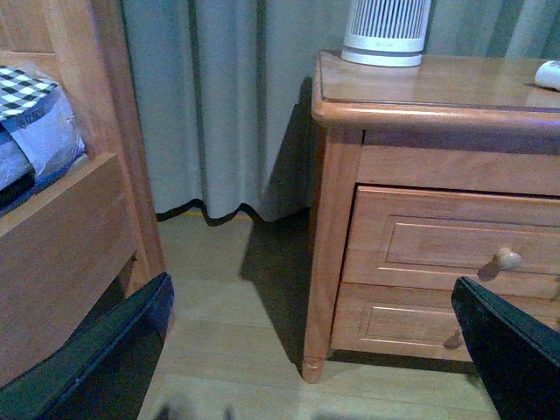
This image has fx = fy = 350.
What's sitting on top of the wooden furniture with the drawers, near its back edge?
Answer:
A white, ribbed cylindrical object is standing on top of it.
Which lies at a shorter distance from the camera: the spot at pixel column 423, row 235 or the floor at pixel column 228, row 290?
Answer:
the spot at pixel column 423, row 235
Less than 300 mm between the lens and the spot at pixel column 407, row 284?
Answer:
nope
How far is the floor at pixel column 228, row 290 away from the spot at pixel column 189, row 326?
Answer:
approx. 124 mm
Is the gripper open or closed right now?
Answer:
Open, jaws wide apart
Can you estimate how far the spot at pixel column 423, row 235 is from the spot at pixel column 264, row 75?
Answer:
approx. 525 mm
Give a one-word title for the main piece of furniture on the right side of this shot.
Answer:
Desk
